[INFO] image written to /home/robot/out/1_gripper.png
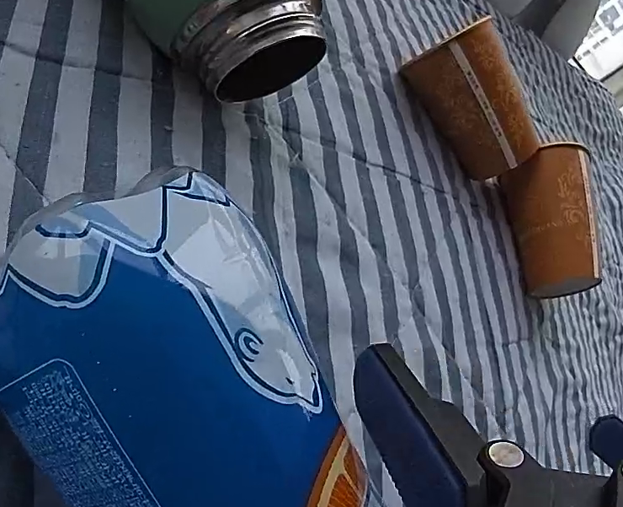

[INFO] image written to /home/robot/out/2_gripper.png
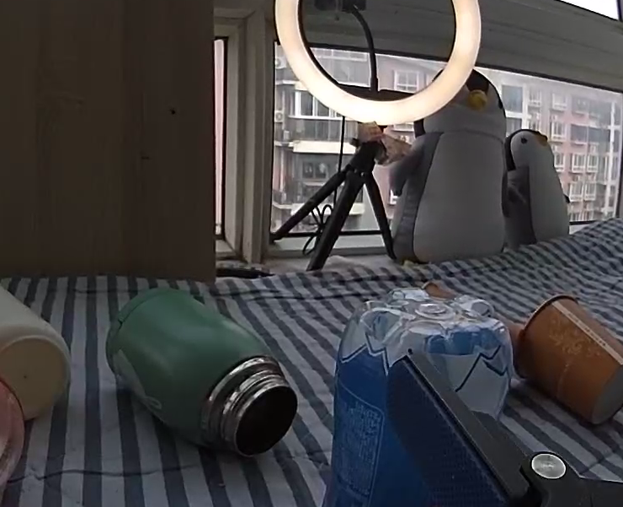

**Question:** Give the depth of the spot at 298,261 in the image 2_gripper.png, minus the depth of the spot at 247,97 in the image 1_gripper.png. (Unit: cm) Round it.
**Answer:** 52 centimetres

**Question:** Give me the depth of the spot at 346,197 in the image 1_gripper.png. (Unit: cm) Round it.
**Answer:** approximately 22 centimetres

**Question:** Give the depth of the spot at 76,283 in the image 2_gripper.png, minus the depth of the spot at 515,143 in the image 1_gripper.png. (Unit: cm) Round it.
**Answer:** 22 centimetres

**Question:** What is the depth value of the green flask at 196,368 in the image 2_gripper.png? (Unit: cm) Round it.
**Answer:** approximately 27 centimetres

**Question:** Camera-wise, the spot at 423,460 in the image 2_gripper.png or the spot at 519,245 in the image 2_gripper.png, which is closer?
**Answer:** the spot at 423,460 in the image 2_gripper.png

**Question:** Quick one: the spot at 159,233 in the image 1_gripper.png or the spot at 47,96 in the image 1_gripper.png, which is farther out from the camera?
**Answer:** the spot at 47,96 in the image 1_gripper.png

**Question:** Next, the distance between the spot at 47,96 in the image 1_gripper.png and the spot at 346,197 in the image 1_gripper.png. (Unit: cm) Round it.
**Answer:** approximately 13 centimetres

